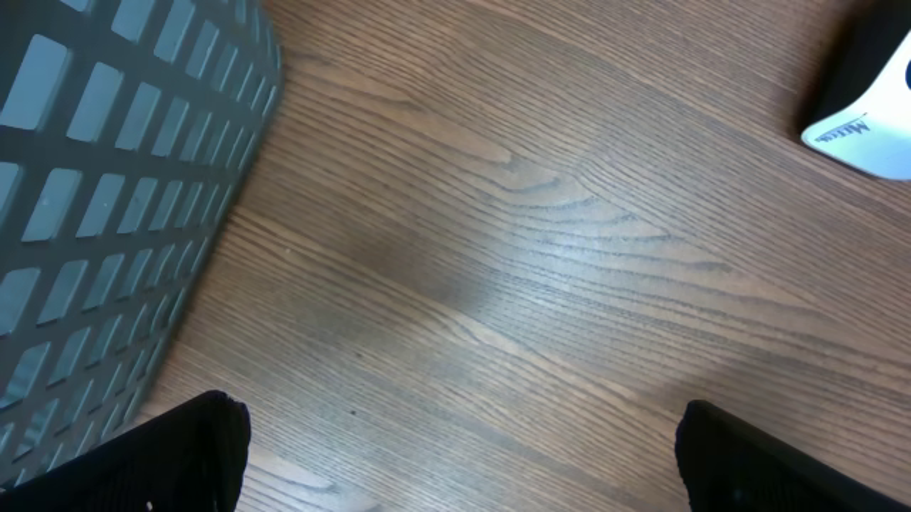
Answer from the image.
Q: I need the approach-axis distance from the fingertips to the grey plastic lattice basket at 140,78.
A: 107 millimetres
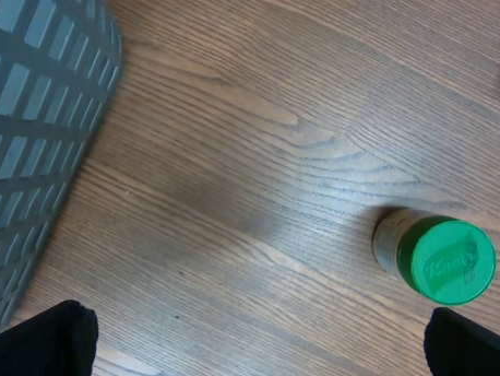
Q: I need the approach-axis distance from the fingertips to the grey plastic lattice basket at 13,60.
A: 106 millimetres
